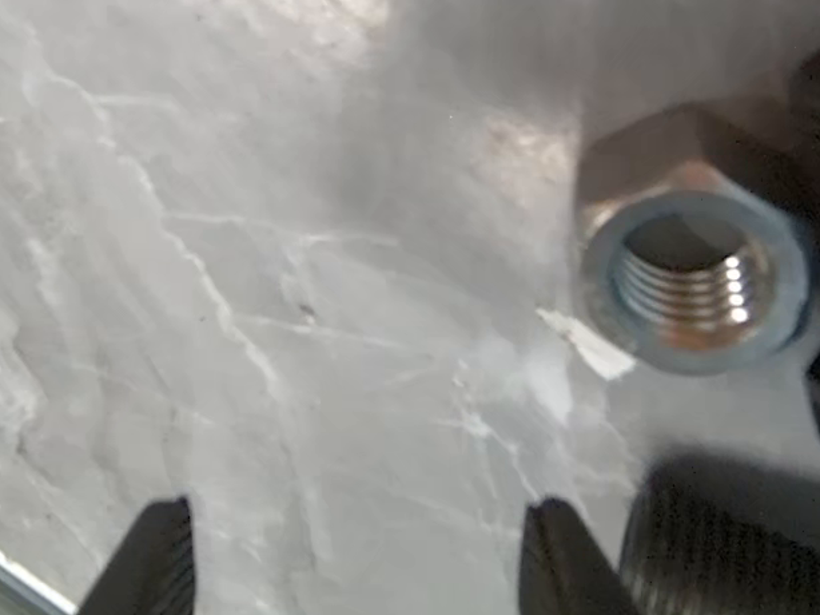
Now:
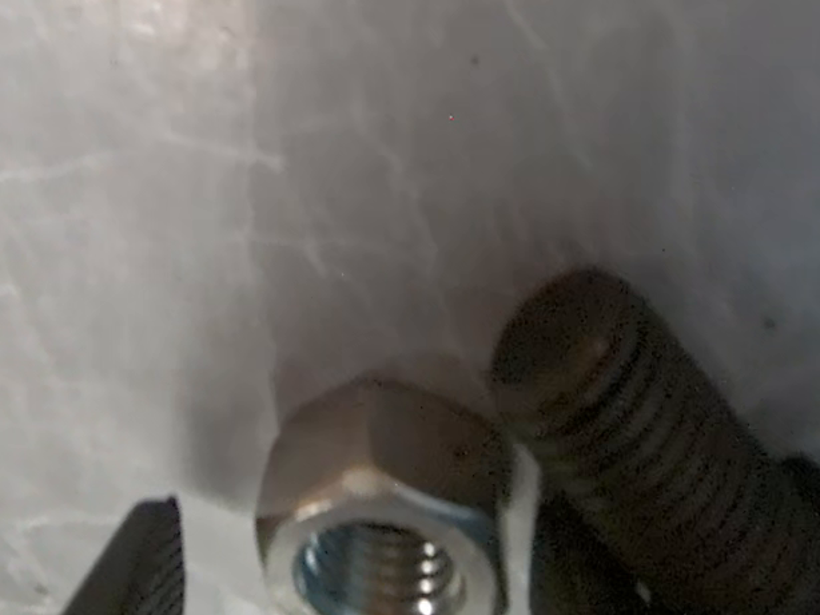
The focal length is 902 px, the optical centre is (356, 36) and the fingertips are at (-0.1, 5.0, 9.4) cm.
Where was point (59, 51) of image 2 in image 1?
out of view
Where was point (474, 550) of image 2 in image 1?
[790, 252]
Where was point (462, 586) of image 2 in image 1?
[765, 298]
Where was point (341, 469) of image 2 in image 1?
[669, 163]
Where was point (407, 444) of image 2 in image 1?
[729, 155]
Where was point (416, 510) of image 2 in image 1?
[739, 207]
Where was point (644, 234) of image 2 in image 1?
out of view
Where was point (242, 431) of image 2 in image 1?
[545, 154]
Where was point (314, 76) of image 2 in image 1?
out of view
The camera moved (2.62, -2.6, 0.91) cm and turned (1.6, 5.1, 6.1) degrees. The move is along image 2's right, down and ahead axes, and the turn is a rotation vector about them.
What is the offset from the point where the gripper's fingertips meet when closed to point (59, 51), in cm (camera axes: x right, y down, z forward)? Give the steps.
In image 1: out of view, so can't triangulate
Depth by eye ≈ 8.2 cm
Right of the camera = (x - centre x) · depth / focal length = (59 - 356) · 8.2 / 902 = -2.7 cm
Down from the camera = (y - centre y) · depth / focal length = (51 - 36) · 8.2 / 902 = 0.1 cm
From the fingertips = (right, down, depth) - fingertips = (-2.7, 0.1, 8.2) - (-0.1, 5.0, 9.4) = (-2.6, -4.9, -1.2) cm
Would closing now pinch that exact spot? no
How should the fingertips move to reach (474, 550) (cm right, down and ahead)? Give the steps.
In image 1: (790, 252)
Lens distortion: small
Corrected for the turn = (790, 252) rotated by (-1.6, -5.1, -6.1) degrees = (718, 228)
Parallax in y = 228 - 550 = -322 px
Pixels from centre = 228 - 36 = 192 px
Depth = (focal length · move down - pixels from centre · move ahead) / parallax = (902 · (-2.6) - 192 · 0.91) / (-322) = (-2345.2 - 174.72) / (-322) = -2519.92 / (-322) = 7.8 cm
Right of the camera ≈ 1.0 cm
Down from the camera ≈ 4.2 cm
From the fingertips = (right, down, depth) - fingertips = (1.0, 4.2, 7.8) - (-0.1, 5.0, 9.4) = (1.1, -0.8, -1.6) cm
Would closing now pinch that exact spot? maybe
